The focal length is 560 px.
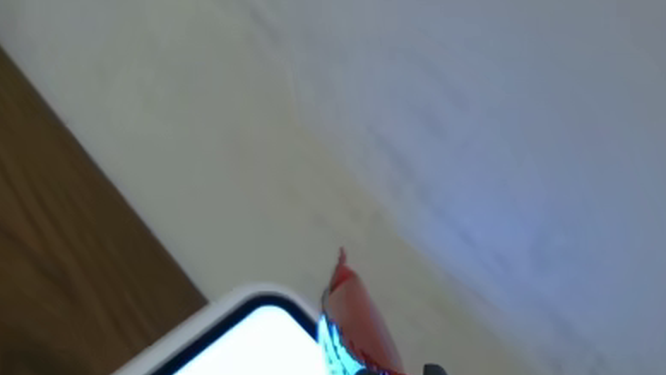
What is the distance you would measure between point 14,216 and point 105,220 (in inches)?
1.81

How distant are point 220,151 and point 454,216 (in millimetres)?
137

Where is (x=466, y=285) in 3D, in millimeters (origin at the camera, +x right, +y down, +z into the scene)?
(62, 45, 250)

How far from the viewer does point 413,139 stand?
0.838 ft

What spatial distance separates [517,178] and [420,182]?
0.045 meters

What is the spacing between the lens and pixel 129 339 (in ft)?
0.934

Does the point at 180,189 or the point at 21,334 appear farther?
the point at 180,189

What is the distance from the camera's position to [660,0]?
19.9cm

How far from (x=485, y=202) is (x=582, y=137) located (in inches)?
1.95

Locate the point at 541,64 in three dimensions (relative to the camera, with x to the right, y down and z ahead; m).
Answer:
(0.086, -0.051, 0.223)

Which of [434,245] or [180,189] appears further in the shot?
[180,189]

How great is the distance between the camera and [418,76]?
0.251 metres

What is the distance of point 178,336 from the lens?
206 millimetres

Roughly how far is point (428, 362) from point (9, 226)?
0.723 ft

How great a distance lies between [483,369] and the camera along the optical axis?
0.250m

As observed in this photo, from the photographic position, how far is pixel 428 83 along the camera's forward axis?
24.9 centimetres

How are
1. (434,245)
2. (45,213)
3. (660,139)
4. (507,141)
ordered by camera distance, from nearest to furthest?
(660,139) < (507,141) < (434,245) < (45,213)

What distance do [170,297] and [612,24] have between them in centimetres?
26.0

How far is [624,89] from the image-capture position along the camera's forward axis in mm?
208

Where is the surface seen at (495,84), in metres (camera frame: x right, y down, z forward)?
(0.070, -0.044, 0.233)

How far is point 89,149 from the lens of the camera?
36.6 cm

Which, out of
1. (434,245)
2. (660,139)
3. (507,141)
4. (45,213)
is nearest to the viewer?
(660,139)

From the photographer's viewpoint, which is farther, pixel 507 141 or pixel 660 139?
pixel 507 141
